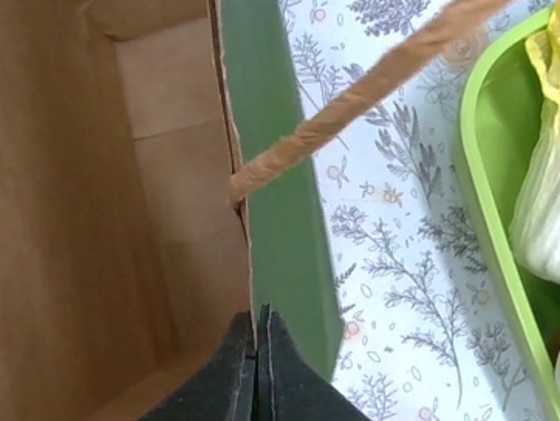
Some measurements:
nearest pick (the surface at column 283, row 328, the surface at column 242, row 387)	the surface at column 242, row 387
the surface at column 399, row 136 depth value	422 mm
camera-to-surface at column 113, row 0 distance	333 mm
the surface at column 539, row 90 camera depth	427 mm
